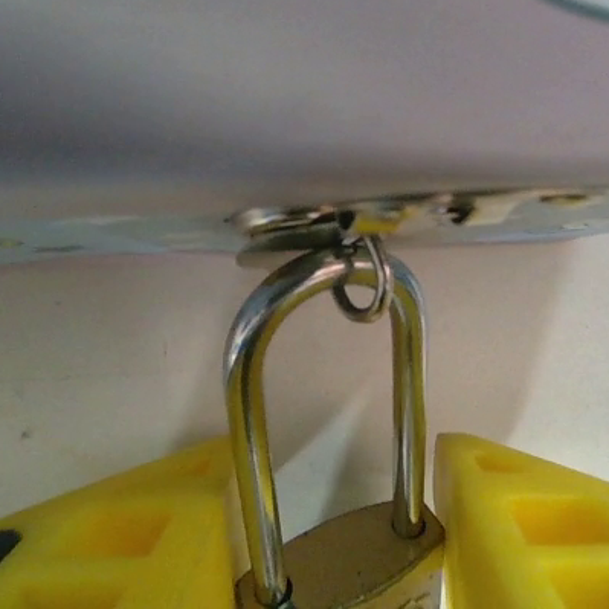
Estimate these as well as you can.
Question: whats the distance gripper tips -> the padlock near <341, 571>
Give it in inches.
Answer: 0.7 in

